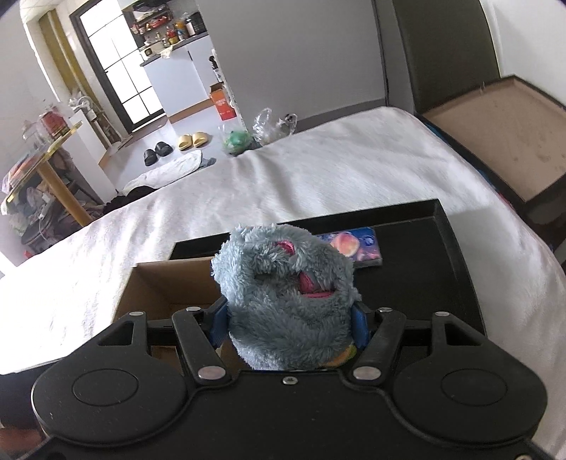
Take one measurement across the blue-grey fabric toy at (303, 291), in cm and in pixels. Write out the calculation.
True size ~ 5.7 cm
Edges: (228, 309), (352, 280)
Size in pixels = sqrt((352 - 228)**2 + (309 - 280)**2) = 127 px
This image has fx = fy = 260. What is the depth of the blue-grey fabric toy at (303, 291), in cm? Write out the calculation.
Distance from the camera = focal length * true size / size in pixels = 260 * 5.7 / 127 = 11.7 cm
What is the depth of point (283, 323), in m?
0.105
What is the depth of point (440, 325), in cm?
7.4
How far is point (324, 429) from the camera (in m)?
0.040
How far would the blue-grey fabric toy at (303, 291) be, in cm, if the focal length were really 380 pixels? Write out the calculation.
Distance from the camera = focal length * true size / size in pixels = 380 * 5.7 / 127 = 17.1 cm
